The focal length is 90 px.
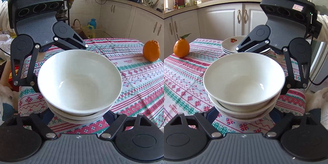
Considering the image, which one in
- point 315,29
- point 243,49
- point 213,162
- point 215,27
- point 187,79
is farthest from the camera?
point 215,27

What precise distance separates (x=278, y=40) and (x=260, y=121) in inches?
6.18

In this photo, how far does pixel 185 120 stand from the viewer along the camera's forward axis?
0.231ft

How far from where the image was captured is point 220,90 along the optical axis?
14.1cm

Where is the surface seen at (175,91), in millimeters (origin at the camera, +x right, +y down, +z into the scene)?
(-191, 24, 204)

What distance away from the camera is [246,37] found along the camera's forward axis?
7.49 inches

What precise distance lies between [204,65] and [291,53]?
0.26 metres

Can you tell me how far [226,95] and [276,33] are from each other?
0.463ft

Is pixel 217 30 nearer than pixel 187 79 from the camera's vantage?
No

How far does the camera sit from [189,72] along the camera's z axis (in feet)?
0.85

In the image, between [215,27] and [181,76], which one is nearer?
[181,76]

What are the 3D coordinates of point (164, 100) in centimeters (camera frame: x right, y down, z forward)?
(-21.8, 4.7, 17.7)

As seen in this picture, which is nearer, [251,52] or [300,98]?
[251,52]

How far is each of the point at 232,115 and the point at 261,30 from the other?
165 millimetres

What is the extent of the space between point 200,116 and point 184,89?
0.17m

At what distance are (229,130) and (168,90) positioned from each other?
0.699 ft

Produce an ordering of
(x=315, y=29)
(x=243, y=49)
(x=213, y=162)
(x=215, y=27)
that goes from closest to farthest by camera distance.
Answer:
1. (x=213, y=162)
2. (x=315, y=29)
3. (x=243, y=49)
4. (x=215, y=27)

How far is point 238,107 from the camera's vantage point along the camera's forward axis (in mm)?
92

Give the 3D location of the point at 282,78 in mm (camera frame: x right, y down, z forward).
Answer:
(48, -4, 118)

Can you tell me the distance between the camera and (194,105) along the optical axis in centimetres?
18.3

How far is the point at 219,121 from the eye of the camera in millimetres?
162

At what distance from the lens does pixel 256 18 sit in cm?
70.4

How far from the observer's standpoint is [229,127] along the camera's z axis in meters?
0.16
